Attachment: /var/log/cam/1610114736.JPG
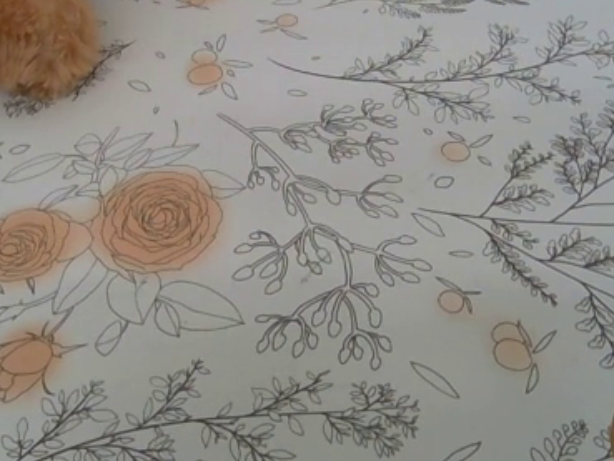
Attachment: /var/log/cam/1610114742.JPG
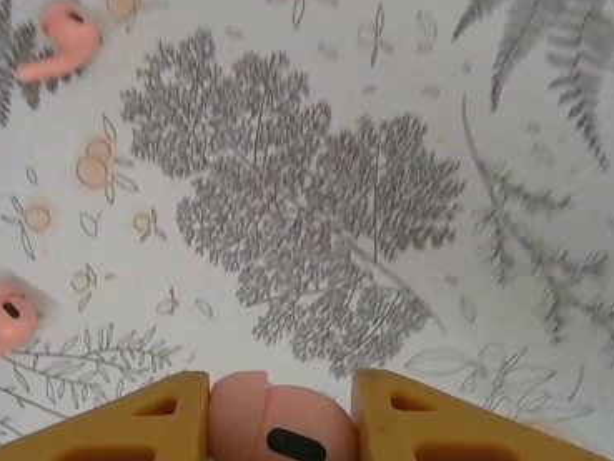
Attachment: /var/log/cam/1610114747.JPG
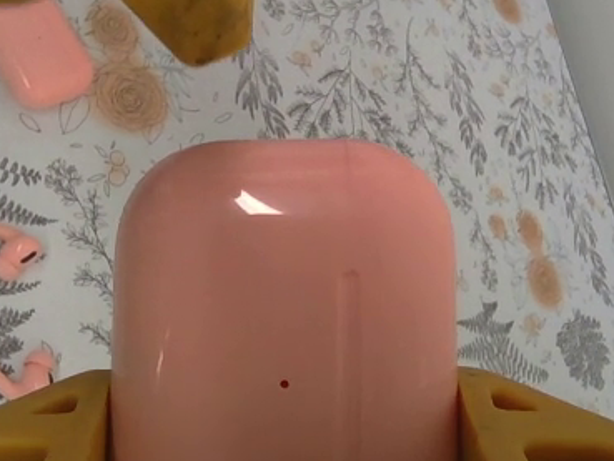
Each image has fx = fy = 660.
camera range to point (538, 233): 20.7 inches
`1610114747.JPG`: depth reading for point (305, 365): 3.0 inches
